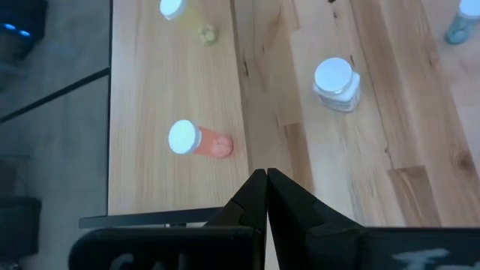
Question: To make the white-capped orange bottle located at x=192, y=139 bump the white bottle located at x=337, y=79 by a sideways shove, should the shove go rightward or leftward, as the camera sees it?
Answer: Rightward

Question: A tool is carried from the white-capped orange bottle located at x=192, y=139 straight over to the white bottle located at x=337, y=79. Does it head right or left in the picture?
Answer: Right

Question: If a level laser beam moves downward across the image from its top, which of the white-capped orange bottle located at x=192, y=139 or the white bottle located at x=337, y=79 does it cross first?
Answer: The white bottle

